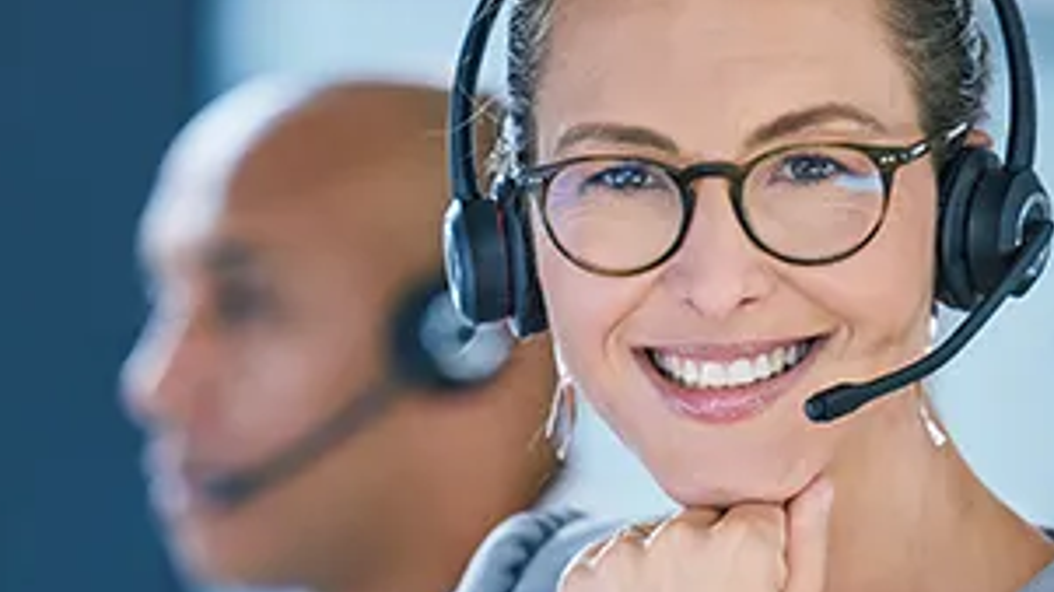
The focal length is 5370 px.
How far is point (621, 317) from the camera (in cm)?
167.7
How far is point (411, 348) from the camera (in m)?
2.936
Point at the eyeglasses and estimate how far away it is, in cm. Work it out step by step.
Position in the image: (758, 190)
Opposite edges: (537, 215), (964, 131)
Size in the image = √((964 − 537)² + (215 − 131)²) = 435 px
Physical size ≈ 13.3 cm
Distance from the camera = focal length × physical size ÷ size in the image = 5370 × 13.3 ÷ 435 = 164.2 cm
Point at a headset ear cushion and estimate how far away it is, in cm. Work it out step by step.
Position in the image: (968, 225)
Opposite edges: (964, 310), (975, 145)
Size in the image = √((975 − 964)² + (310 − 145)²) = 165 px
Physical size ≈ 5.1 cm
Distance from the camera = focal length × physical size ÷ size in the image = 5370 × 5.1 ÷ 165 = 166.0 cm
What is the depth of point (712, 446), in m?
1.661
